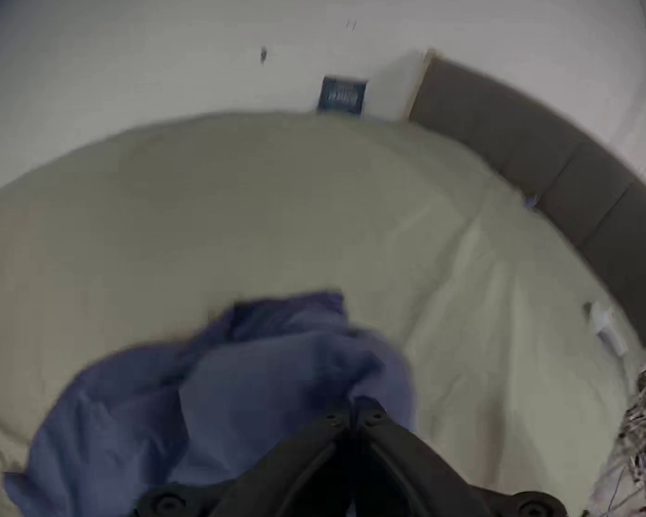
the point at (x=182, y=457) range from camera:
12.5 cm
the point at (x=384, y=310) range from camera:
22.5 cm
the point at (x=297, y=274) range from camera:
24.0 cm
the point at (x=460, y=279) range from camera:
26.2 cm
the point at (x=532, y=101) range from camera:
46.7 cm
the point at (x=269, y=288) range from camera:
22.6 cm
